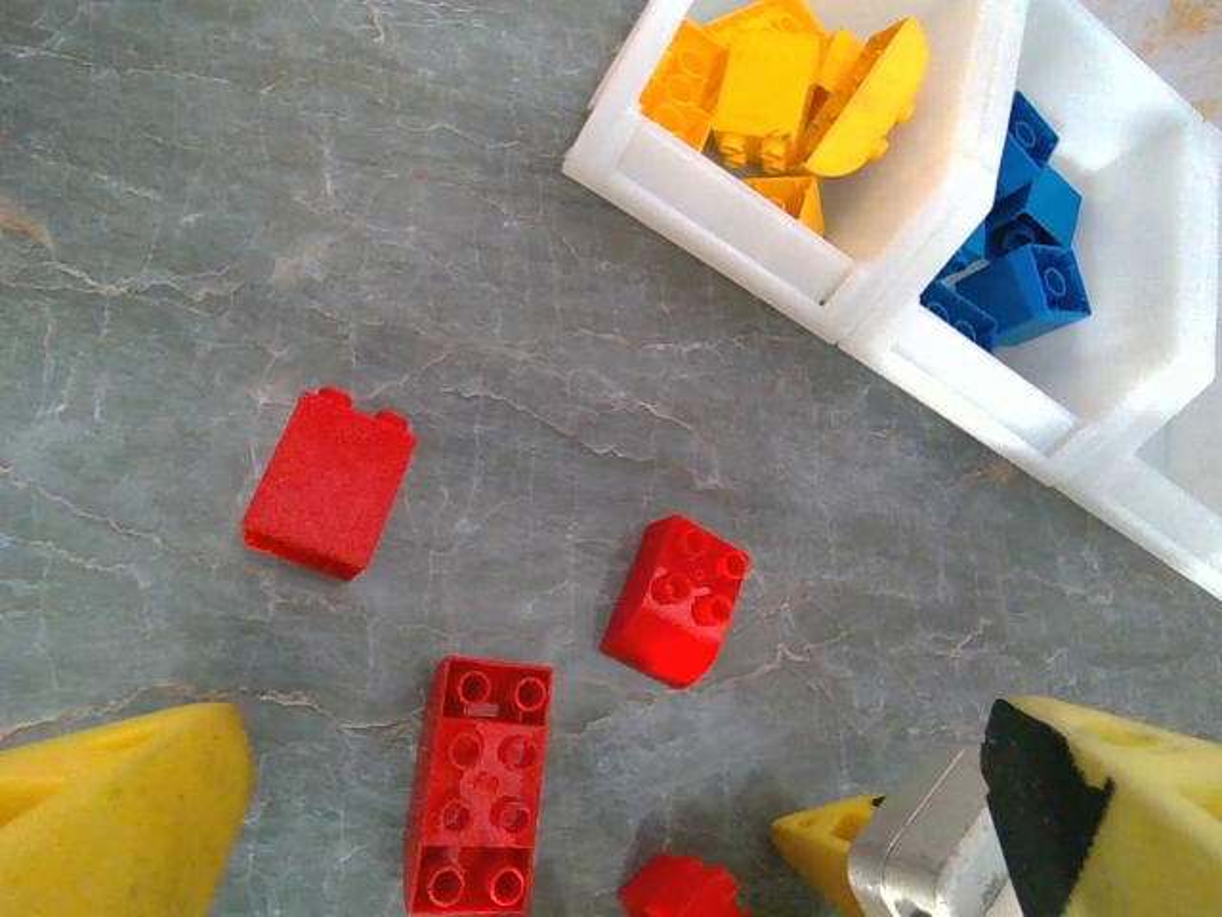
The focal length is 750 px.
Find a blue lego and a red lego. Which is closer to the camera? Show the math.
Blue lego: pixel (1033, 291), depth ≈ 31.4 cm
Red lego: pixel (325, 495), depth ≈ 18.9 cm
Comparison: 18.9 < 31.4
Closer to the camera: red lego
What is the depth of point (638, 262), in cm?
28.7
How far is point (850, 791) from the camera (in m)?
0.269
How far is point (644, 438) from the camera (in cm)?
26.9
